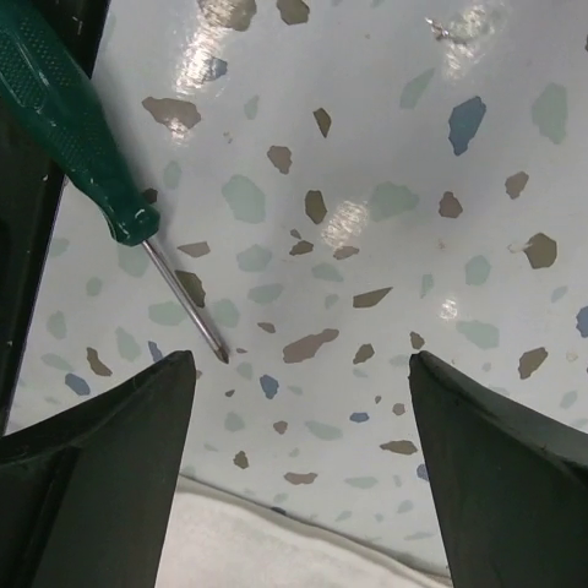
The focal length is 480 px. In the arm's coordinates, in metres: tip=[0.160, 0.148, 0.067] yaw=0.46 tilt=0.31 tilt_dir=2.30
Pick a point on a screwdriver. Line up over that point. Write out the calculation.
Screwdriver: pixel (50, 97)
Where the gripper would land: (313, 261)
Offset right in the image ≈ -0.085 m
Offset up in the image ≈ 0.068 m
Image right, in the arm's axes = (cos(yaw), sin(yaw)) = (cos(0.46), sin(0.46)) = (0.896, 0.444)
Image up, in the arm's axes = (-sin(yaw), cos(yaw)) = (-0.444, 0.896)
Move = offset right × image right + offset up × image up = -0.085 × (0.896, 0.444) + 0.068 × (-0.444, 0.896) = (-0.106, 0.023) m
Target = tip + move = (0.160, 0.148) + (-0.106, 0.023) = (0.054, 0.171) m
Length of the move = √((-0.106)² + 0.023²) = 0.108 m
Already lined up (within 0.02 m)? 0.108 ≥ 0.02, so no
